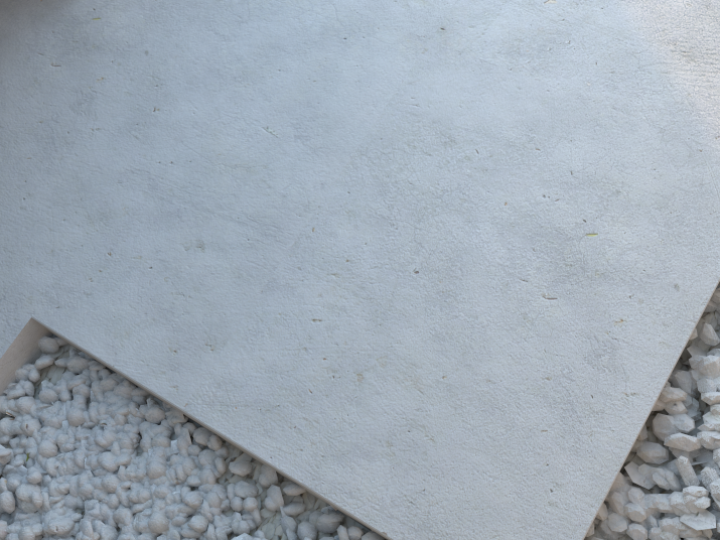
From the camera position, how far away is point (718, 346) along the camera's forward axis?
68.5 inches

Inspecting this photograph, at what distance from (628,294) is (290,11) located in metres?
1.03

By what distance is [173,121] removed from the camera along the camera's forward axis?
2043 millimetres

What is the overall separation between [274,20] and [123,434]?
1017mm

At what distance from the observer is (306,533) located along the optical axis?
5.52 feet

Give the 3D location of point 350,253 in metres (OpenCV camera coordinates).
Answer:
(-0.02, -0.03, 1.83)

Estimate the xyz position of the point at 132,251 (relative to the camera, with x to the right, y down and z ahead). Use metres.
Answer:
(-0.49, -0.04, 1.92)

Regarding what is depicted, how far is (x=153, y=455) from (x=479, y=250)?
780mm

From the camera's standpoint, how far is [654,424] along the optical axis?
167cm

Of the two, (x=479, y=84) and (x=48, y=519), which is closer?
(x=48, y=519)

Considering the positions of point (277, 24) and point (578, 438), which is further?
point (277, 24)

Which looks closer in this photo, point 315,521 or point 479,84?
point 315,521

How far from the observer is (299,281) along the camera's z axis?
1.82 m

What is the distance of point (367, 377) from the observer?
5.61 feet

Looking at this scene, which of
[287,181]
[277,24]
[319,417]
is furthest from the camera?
[277,24]

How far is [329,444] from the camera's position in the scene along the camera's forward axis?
166cm

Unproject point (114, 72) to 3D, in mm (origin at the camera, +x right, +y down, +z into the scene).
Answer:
(-588, -473, 2135)

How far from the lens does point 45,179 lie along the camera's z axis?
203 centimetres

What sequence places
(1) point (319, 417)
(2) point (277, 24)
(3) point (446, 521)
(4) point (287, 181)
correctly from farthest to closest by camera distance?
(2) point (277, 24) > (4) point (287, 181) > (1) point (319, 417) > (3) point (446, 521)

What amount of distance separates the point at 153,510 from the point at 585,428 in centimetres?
85

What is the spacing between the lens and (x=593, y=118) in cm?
187

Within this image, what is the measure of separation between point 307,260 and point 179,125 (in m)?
0.48

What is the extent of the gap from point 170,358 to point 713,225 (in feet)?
3.59
